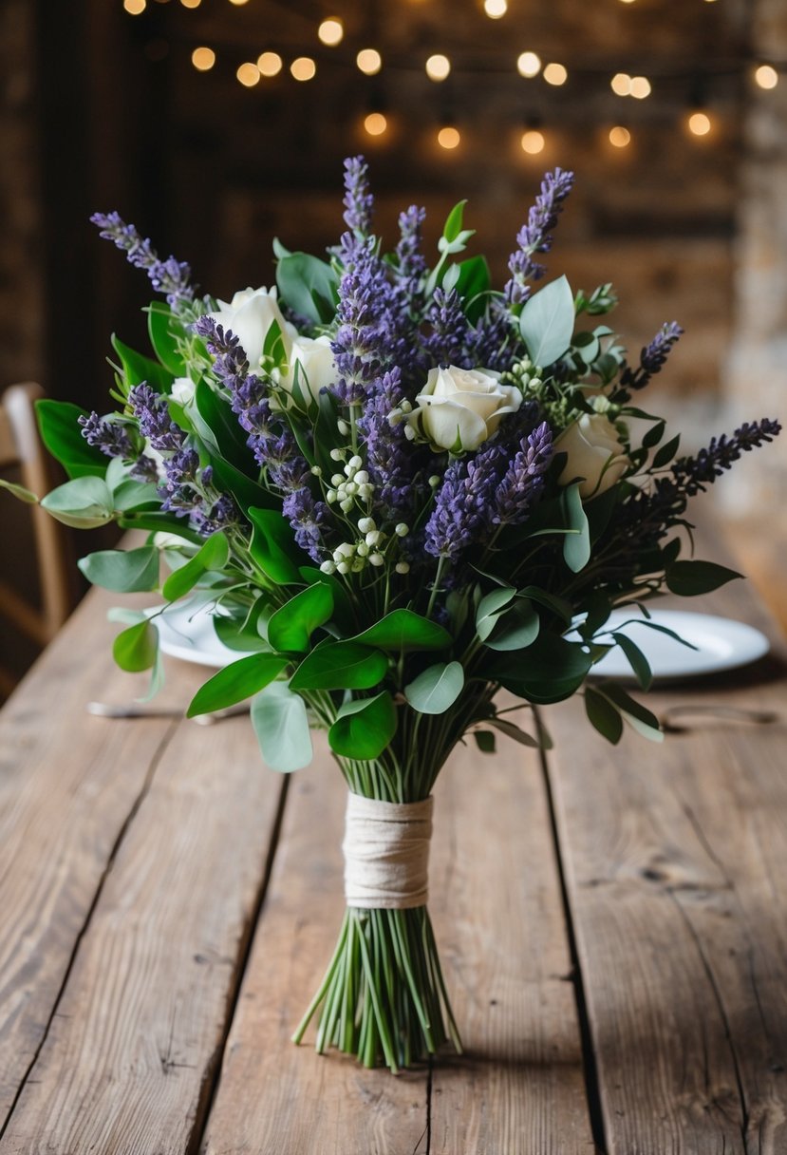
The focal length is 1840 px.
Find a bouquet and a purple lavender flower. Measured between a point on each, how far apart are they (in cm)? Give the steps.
Bouquet: pixel (392, 531), depth ~ 84.0 cm
Purple lavender flower: pixel (536, 235), depth ~ 86.3 cm
Offset in the image plane ~ 15.6 cm
Depth offset = 86.3 - 84.0 = 2.3 cm
Total distance = sqrt(offset in the image plane**2 + depth offset**2) = sqrt(15.6**2 + 2.3**2) = 15.8 cm
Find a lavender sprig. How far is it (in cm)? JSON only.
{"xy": [148, 257], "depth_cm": 87.7}
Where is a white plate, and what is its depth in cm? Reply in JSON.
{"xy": [674, 655], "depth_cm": 149.0}
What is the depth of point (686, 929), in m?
1.072
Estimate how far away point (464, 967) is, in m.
1.023
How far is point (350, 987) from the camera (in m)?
0.929
